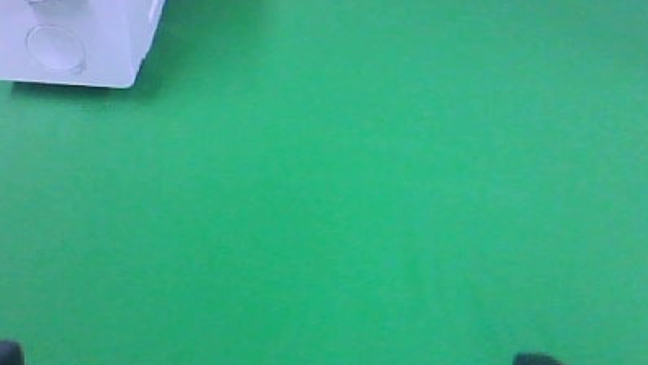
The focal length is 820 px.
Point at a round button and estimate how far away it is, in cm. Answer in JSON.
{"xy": [53, 45], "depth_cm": 49.1}
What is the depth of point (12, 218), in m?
0.457
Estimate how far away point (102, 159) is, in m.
0.489
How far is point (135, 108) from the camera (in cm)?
52.1
